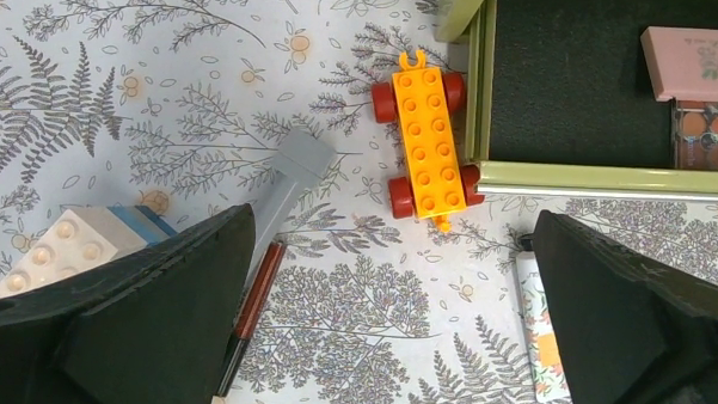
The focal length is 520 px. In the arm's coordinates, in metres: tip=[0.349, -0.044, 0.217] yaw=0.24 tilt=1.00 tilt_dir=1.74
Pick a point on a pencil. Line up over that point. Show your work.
Pencil: pixel (275, 253)
Where the gripper would land: (366, 224)
Gap right in the picture ≈ -0.060 m
Gap up in the picture ≈ -0.019 m
Picture right, in the arm's axes = (cos(yaw), sin(yaw)) = (cos(0.24), sin(0.24)) = (0.971, 0.238)
Picture up, in the arm's axes = (-sin(yaw), cos(yaw)) = (-0.238, 0.971)
Move = gap right · picture right + gap up · picture up = -0.060 · (0.971, 0.238) + (-0.019) · (-0.238, 0.971) = (-0.054, -0.033) m
Target = tip + move = (0.349, -0.044) + (-0.054, -0.033) = (0.295, -0.077) m
Length of the move = √((-0.054)² + (-0.033)²) = 0.063 m
Lined up before the move (within 0.02 m)? 0.063 ≥ 0.02, so no
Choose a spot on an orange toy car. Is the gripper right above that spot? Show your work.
Orange toy car: pixel (416, 101)
Where the gripper would land: (366, 224)
Gap right in the picture ≈ 0.031 m
Gap up in the picture ≈ 0.079 m
Picture right, in the arm's axes = (cos(yaw), sin(yaw)) = (cos(0.24), sin(0.24)) = (0.971, 0.238)
Picture up, in the arm's axes = (-sin(yaw), cos(yaw)) = (-0.238, 0.971)
Move = gap right · picture right + gap up · picture up = 0.031 · (0.971, 0.238) + 0.079 · (-0.238, 0.971) = (0.011, 0.084) m
Target = tip + move = (0.349, -0.044) + (0.011, 0.084) = (0.360, 0.040) m
Length of the move = √(0.011² + 0.084²) = 0.085 m
Lined up (within 0.02 m)? 0.085 ≥ 0.02, so no
